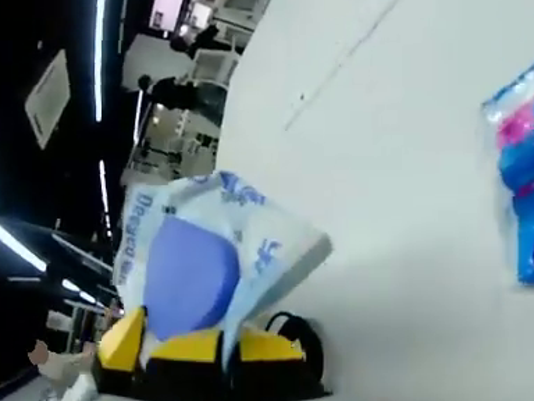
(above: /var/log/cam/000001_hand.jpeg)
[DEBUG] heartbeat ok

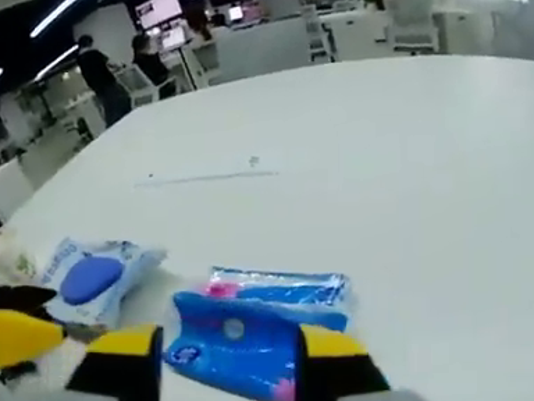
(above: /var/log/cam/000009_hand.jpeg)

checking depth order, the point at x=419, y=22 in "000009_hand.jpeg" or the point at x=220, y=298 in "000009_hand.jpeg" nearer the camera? The point at x=220, y=298 in "000009_hand.jpeg"
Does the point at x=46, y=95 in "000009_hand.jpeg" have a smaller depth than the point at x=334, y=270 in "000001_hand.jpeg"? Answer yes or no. No
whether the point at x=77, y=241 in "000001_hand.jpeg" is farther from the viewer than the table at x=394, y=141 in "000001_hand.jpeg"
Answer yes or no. Yes
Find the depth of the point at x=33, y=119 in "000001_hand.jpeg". 231.1 centimeters
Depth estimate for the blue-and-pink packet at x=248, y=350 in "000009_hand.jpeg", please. 19.1 centimeters
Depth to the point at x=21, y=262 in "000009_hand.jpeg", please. 29.8 centimeters
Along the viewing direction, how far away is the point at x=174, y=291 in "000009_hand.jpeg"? 27.0 centimeters
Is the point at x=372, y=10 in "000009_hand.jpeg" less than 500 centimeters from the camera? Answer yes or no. Yes
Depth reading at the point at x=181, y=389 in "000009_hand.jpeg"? 18.3 centimeters
